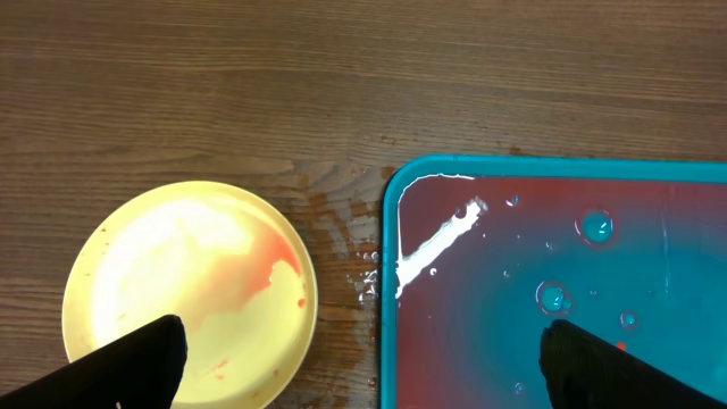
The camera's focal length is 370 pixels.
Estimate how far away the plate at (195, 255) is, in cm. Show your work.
True size ≈ 18.6 cm
Edges: (86, 243), (309, 344)
Size in the image = √((309 − 86)² + (344 − 243)²) = 245 px
Distance = focal length × true size / size in the image = 370 × 18.6 / 245 = 28.1 cm
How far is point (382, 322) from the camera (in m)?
0.31
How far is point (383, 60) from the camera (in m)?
0.36
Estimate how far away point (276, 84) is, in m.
0.34
